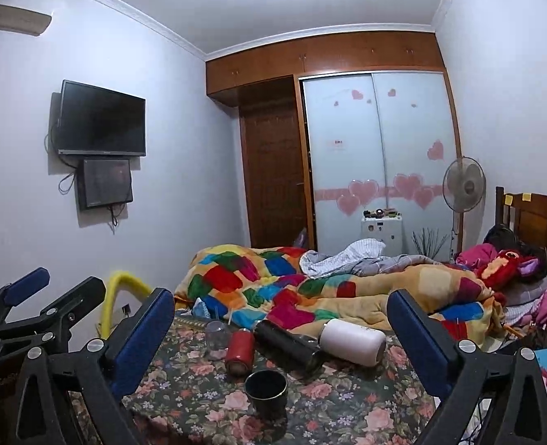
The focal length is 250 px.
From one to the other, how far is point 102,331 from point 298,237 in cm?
223.3

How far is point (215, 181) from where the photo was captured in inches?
104.01

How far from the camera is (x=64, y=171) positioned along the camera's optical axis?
1004 mm

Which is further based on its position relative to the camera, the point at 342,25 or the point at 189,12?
the point at 342,25

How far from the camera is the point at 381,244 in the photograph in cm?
127.7

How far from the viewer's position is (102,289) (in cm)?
12.9

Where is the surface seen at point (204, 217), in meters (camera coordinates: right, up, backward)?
(-0.679, 0.048, -2.422)

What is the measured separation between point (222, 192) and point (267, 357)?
240.4cm

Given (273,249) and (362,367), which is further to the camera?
(273,249)

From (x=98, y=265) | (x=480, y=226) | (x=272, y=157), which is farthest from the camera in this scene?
(x=272, y=157)

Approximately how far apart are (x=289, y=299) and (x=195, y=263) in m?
0.590

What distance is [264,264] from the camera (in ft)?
4.160

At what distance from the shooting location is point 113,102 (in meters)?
1.238

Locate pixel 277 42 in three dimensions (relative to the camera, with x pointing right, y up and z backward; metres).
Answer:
(0.031, 1.832, -2.114)

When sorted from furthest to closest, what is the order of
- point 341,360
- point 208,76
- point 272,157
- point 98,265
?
point 272,157 > point 208,76 > point 98,265 > point 341,360

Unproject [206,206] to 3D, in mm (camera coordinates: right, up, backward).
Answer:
(-667, 155, -2483)

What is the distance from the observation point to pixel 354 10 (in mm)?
1554

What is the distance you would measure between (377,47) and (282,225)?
230.0 cm

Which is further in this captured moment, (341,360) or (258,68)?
(258,68)

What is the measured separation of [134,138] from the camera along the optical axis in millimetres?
1448

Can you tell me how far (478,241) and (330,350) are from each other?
1948 mm

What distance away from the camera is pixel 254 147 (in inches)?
120.43

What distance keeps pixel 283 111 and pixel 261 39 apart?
3.113 feet
